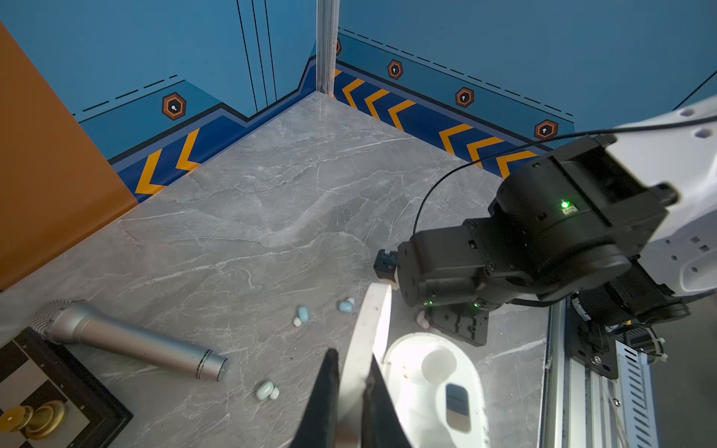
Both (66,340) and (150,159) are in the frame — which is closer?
(66,340)

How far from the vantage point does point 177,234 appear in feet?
1.425

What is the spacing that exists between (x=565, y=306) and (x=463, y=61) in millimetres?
525

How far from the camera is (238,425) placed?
11.73 inches

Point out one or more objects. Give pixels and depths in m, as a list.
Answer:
- silver microphone (132, 341): 0.307 m
- white charging case (434, 387): 0.102 m

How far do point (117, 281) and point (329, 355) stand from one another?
450mm

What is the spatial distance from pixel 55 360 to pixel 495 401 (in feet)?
1.773

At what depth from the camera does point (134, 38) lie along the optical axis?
1.230 feet

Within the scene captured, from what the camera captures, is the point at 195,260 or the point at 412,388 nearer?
the point at 412,388

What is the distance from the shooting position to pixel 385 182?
0.571 m

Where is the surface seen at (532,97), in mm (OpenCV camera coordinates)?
(409, -255, 561)

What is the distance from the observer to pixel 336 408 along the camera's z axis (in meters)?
0.066

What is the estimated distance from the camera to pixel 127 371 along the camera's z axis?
0.315 meters

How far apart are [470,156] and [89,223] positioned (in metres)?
0.853

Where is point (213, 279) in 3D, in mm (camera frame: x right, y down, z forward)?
(-214, 89, 396)

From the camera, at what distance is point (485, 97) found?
0.609m

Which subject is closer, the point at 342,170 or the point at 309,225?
the point at 309,225

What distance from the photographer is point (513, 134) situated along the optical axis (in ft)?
2.041
